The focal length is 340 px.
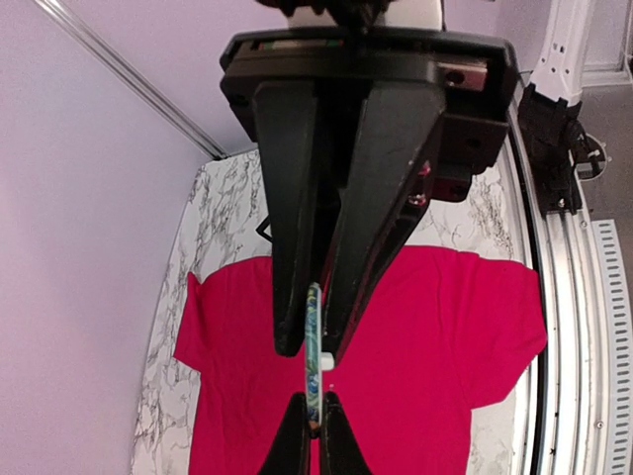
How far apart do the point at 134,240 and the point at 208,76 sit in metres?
0.397

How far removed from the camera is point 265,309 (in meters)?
0.555

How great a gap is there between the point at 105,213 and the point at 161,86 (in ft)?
1.083

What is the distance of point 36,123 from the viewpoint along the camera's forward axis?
46.8 centimetres

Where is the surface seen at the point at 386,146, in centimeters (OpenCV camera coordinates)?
(1.8, -2.2, 8.2)

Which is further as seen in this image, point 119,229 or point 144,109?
point 144,109

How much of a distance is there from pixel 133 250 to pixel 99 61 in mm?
441

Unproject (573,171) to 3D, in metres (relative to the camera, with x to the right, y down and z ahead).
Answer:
(0.397, -0.093, 0.406)

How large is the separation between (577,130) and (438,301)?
300 millimetres

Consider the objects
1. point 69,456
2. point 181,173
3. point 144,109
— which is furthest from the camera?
point 181,173

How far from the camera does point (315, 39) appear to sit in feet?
0.316

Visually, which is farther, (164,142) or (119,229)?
(164,142)

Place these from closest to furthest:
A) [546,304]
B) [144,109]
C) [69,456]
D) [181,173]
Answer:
[546,304] → [69,456] → [144,109] → [181,173]

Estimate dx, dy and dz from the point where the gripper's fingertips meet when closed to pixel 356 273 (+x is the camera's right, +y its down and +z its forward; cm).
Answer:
(1.0, -4.2, -0.8)

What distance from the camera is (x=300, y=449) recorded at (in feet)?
0.197

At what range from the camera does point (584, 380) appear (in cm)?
30.0

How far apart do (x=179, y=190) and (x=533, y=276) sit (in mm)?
775

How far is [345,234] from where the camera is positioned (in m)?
0.085

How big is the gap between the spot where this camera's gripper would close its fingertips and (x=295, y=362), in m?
0.420

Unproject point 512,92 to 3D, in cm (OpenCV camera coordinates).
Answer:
(6.2, -4.4, 8.6)

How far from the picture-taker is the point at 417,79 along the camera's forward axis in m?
0.081

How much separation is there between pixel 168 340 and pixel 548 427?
684 mm

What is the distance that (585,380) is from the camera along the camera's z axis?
299 millimetres

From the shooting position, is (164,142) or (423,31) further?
(164,142)

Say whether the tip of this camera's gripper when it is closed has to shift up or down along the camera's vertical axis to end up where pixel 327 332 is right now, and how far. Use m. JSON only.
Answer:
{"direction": "up", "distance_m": 0.026}

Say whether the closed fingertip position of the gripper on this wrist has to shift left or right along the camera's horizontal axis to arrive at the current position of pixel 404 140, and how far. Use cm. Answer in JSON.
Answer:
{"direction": "right", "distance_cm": 2.2}

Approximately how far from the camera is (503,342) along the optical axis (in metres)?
0.361
